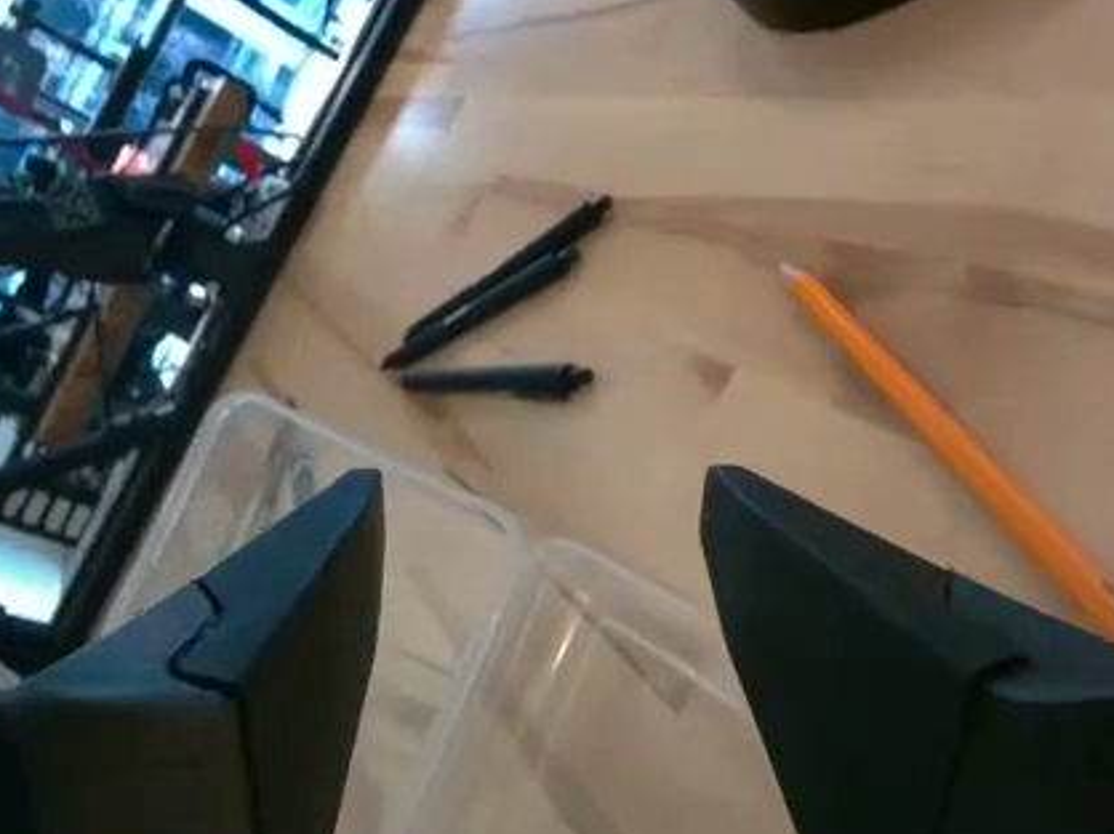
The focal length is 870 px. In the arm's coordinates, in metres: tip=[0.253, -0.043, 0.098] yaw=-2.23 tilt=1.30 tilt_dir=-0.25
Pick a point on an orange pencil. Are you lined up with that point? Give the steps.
Orange pencil: at (1062, 558)
Where the gripper would land if lowered straight down: (1035, 706)
Error right in the picture ≈ 0.016 m
Error up in the picture ≈ 0.023 m
Picture right, in the arm's axes = (cos(yaw), sin(yaw)) = (cos(-2.23), sin(-2.23)) = (-0.612, -0.790)
Picture up, in the arm's axes = (-sin(yaw), cos(yaw)) = (0.790, -0.612)
Move = error right × picture right + error up × picture up = 0.016 × (-0.612, -0.790) + 0.023 × (0.790, -0.612) = (0.008, -0.027) m
New position = tip + move = (0.253, -0.043) + (0.008, -0.027) = (0.261, -0.070) m
Length of the move = √(0.008² + (-0.027)²) = 0.028 m
Lined up (within 0.02 m)? 0.028 ≥ 0.02, so no
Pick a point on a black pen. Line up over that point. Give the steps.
Black pen: at (553, 265)
Where the gripper would land if lowered straight down: (1035, 706)
Error right in the picture ≈ -0.105 m
Error up in the picture ≈ 0.206 m
Picture right, in the arm's axes = (cos(yaw), sin(yaw)) = (cos(-2.23), sin(-2.23)) = (-0.612, -0.790)
Picture up, in the arm's axes = (-sin(yaw), cos(yaw)) = (0.790, -0.612)
Move = error right × picture right + error up × picture up = -0.105 × (-0.612, -0.790) + 0.206 × (0.790, -0.612) = (0.227, -0.043) m
New position = tip + move = (0.253, -0.043) + (0.227, -0.043) = (0.480, -0.086) m
Length of the move = √(0.227² + (-0.043)²) = 0.231 m
Lined up before moving (within 0.02 m)? 0.231 ≥ 0.02, so no
